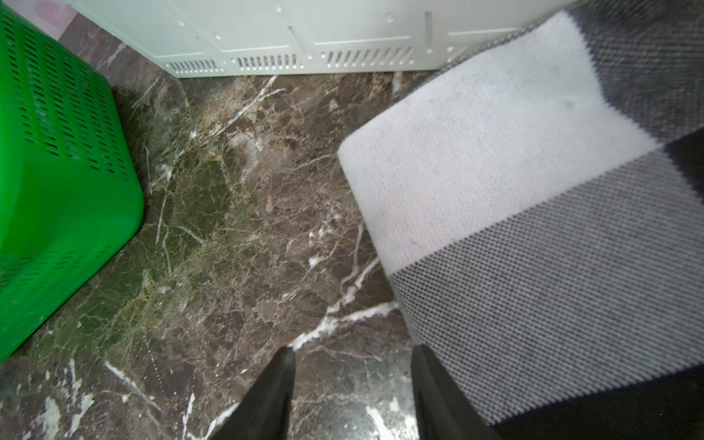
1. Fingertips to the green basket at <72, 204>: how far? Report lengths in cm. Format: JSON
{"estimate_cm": 22.4}
